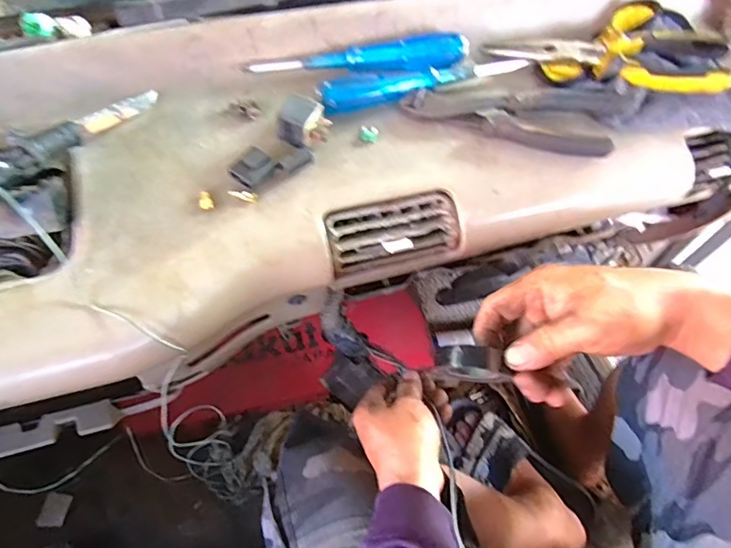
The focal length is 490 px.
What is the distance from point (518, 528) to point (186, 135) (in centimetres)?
58.5

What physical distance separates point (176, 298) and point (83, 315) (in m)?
0.060

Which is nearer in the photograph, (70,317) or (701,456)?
(70,317)

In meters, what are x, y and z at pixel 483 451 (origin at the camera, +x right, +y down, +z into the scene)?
(0.180, 0.273, 0.761)

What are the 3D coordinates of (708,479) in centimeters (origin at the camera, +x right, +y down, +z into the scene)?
(27.7, 16.6, 40.8)

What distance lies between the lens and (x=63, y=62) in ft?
1.296

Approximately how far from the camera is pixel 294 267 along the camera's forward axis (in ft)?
1.178

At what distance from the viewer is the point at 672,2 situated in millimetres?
467

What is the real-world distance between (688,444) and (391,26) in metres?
0.443

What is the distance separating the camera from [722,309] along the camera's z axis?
33.2 cm

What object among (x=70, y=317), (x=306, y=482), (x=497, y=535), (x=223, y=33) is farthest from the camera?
(x=497, y=535)

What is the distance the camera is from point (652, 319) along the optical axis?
1.091 feet

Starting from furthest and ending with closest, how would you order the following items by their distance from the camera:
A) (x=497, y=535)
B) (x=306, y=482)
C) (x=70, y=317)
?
(x=497, y=535) > (x=306, y=482) > (x=70, y=317)

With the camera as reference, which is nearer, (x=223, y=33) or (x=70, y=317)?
(x=70, y=317)

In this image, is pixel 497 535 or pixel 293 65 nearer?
pixel 293 65

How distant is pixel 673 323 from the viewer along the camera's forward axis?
339mm

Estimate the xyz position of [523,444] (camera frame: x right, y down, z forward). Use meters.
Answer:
(0.244, 0.266, 0.775)

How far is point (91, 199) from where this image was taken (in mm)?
361

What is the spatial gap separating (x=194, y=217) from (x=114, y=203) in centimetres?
6.3

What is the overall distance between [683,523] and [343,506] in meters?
0.283

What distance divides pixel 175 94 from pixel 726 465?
0.545 m

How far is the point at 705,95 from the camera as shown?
0.417 meters

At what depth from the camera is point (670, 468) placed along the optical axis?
17.36 inches
